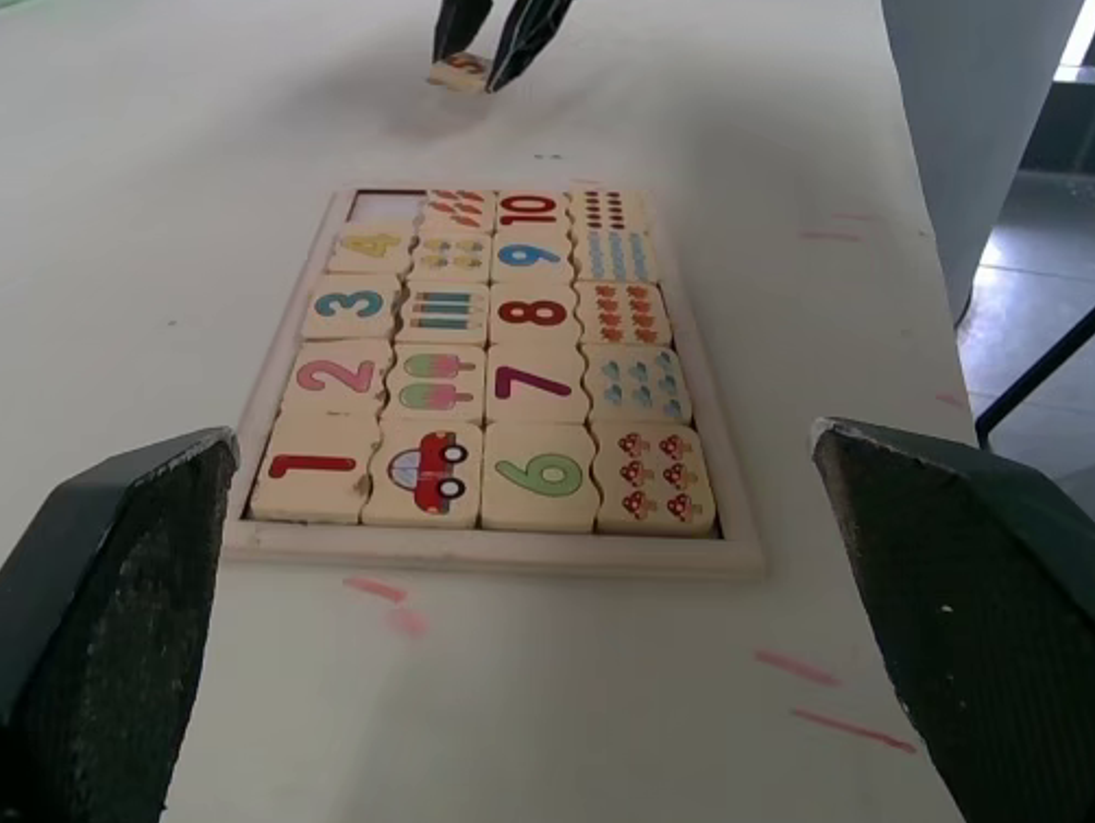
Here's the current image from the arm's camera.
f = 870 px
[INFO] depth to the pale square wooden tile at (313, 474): 21 centimeters
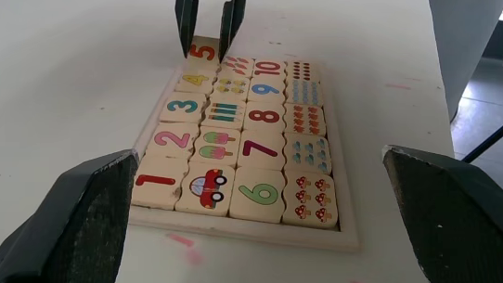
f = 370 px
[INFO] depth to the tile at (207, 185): 20 centimeters
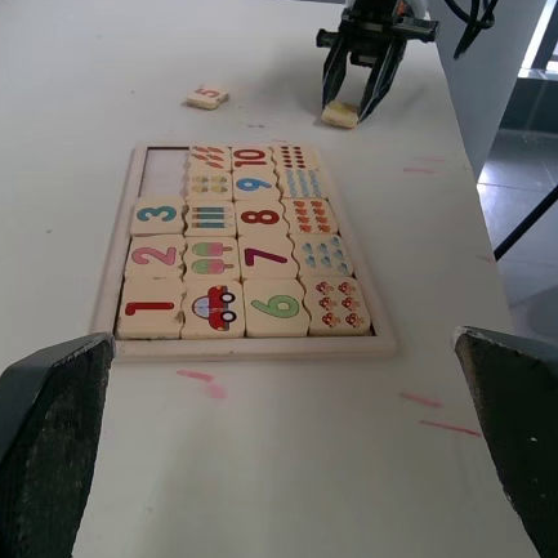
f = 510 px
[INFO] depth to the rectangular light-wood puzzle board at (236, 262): 25 centimeters
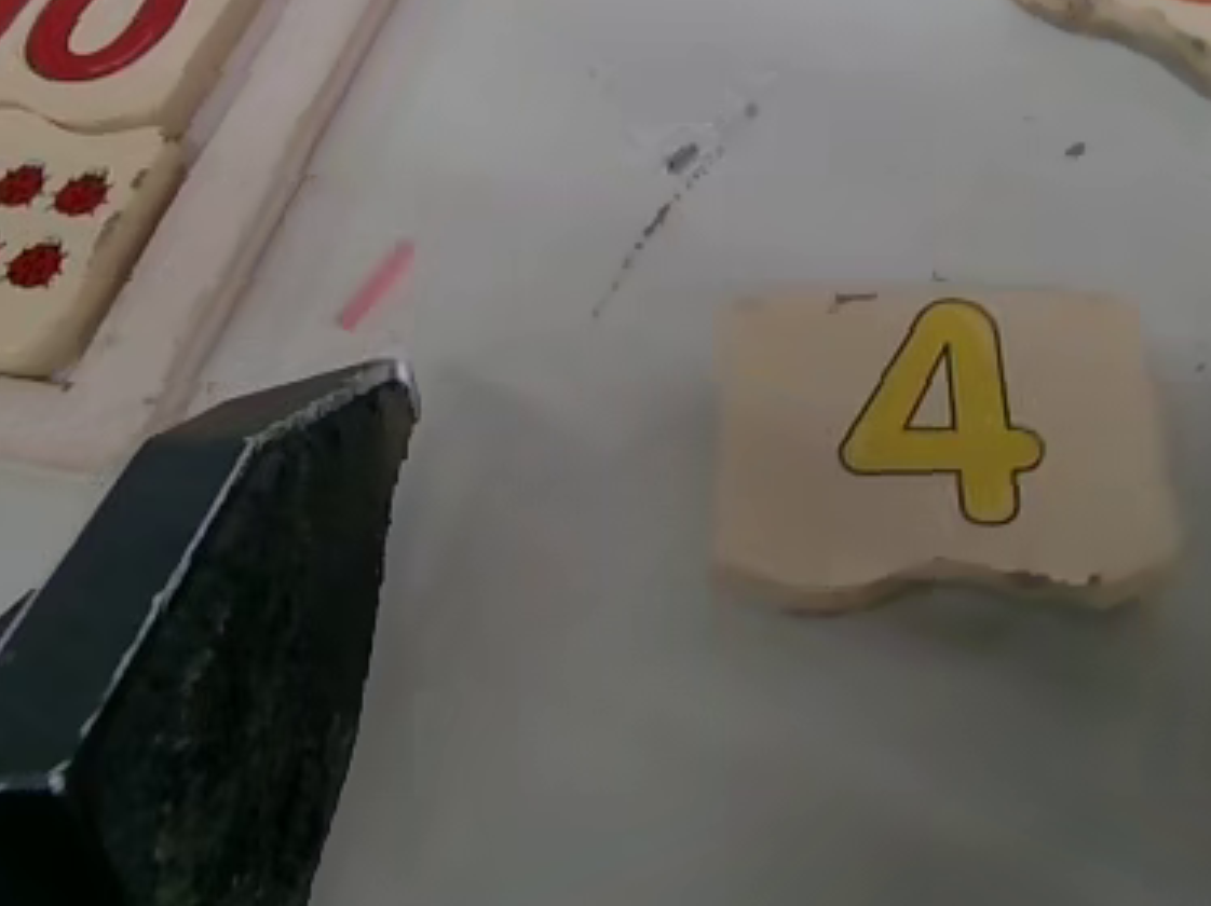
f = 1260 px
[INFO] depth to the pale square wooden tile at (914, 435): 10 centimeters
